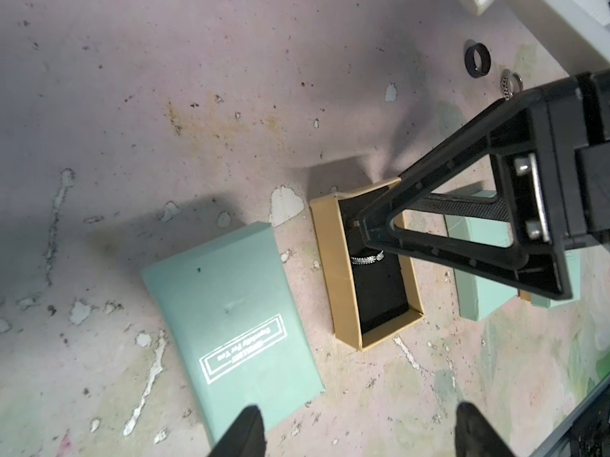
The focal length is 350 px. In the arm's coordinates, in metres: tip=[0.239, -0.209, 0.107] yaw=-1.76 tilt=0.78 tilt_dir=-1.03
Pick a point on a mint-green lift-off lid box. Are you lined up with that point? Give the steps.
Mint-green lift-off lid box: pixel (219, 287)
Where the gripper would land if it went straight down: (263, 339)
Offset right in the picture ≈ -0.018 m
Offset up in the picture ≈ 0.023 m
Picture right, in the arm's axes = (cos(yaw), sin(yaw)) = (cos(-1.76), sin(-1.76)) = (-0.188, -0.982)
Picture up, in the arm's axes = (-sin(yaw), cos(yaw)) = (0.982, -0.188)
Move = offset right × picture right + offset up × picture up = -0.018 × (-0.188, -0.982) + 0.023 × (0.982, -0.188) = (0.026, 0.013) m
Target = tip + move = (0.239, -0.209) + (0.026, 0.013) = (0.265, -0.196) m
Distance to move = √(0.026² + 0.013²) = 0.029 m
Lined up (within 0.02 m)? 0.029 ≥ 0.02, so no
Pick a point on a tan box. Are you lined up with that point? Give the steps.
Tan box: pixel (325, 210)
Where the gripper would land if it went straight down: (263, 339)
Offset right in the picture ≈ 0.037 m
Offset up in the picture ≈ 0.051 m
Picture right, in the arm's axes = (cos(yaw), sin(yaw)) = (cos(-1.76), sin(-1.76)) = (-0.188, -0.982)
Picture up, in the arm's axes = (-sin(yaw), cos(yaw)) = (0.982, -0.188)
Move = offset right × picture right + offset up × picture up = 0.037 × (-0.188, -0.982) + 0.051 × (0.982, -0.188) = (0.043, -0.046) m
Target = tip + move = (0.239, -0.209) + (0.043, -0.046) = (0.282, -0.255) m
Distance to move = √(0.043² + (-0.046)²) = 0.063 m
Lined up (within 0.02 m)? 0.063 ≥ 0.02, so no
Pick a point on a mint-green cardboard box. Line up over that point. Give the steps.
Mint-green cardboard box: pixel (484, 296)
Where the gripper would land if it went straight down: (263, 339)
Offset right in the picture ≈ 0.169 m
Offset up in the picture ≈ -0.006 m, after correcting for the viewing angle (in raw pixels, the point is above the landing spot)
Picture right, in the arm's axes = (cos(yaw), sin(yaw)) = (cos(-1.76), sin(-1.76)) = (-0.188, -0.982)
Picture up, in the arm's axes = (-sin(yaw), cos(yaw)) = (0.982, -0.188)
Move = offset right × picture right + offset up × picture up = 0.169 × (-0.188, -0.982) + (-0.006) × (0.982, -0.188) = (-0.038, -0.165) m
Target = tip + move = (0.239, -0.209) + (-0.038, -0.165) = (0.201, -0.374) m
Distance to move = √((-0.038)² + (-0.165)²) = 0.169 m
Lined up to begin with (within 0.02 m)? 0.169 ≥ 0.02, so no
